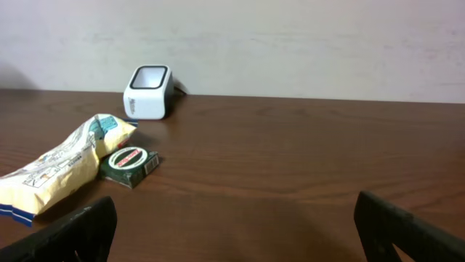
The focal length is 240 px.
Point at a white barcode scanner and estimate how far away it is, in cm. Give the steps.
Pixel: (149, 91)
Endpoints: (124, 92), (173, 92)
Apparent size = 173 - 124 = 49 px
Actual size: about 10.3 cm
Depth = focal length * actual size / apparent size = 240 * 10.3 / 49 = 50.4 cm
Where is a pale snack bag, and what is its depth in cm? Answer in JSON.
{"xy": [34, 186], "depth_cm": 27.2}
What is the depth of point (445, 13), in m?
0.462
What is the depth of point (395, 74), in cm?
53.3
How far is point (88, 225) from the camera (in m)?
0.076
